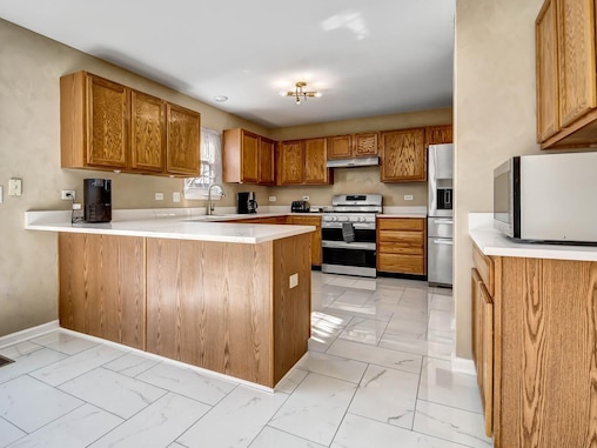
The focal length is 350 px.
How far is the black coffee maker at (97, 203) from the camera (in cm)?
293.2
